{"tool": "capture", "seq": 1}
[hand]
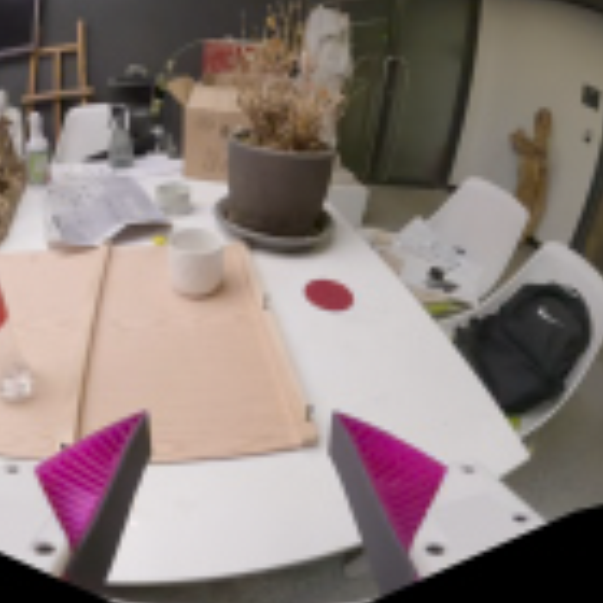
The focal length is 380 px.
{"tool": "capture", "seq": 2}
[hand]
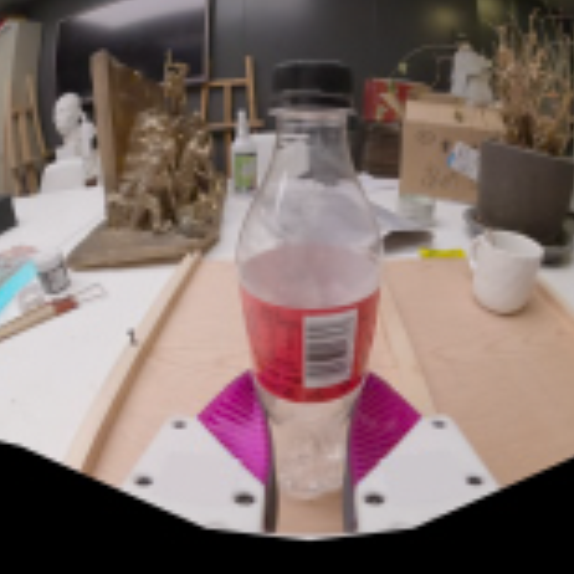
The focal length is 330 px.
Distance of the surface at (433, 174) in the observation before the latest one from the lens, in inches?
147.2 in

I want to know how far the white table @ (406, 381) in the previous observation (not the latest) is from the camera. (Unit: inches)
20.9 in

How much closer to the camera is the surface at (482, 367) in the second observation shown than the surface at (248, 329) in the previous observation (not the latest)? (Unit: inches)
10.6 in

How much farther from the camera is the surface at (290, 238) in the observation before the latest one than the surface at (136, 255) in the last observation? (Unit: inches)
9.0 in

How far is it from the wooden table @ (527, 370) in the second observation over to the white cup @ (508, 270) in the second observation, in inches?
4.8 in

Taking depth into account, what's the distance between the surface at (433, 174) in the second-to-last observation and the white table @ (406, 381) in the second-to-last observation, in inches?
147.7 in

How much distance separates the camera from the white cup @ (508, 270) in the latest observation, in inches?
12.5 in

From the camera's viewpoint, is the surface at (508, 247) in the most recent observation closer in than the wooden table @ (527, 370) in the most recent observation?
No

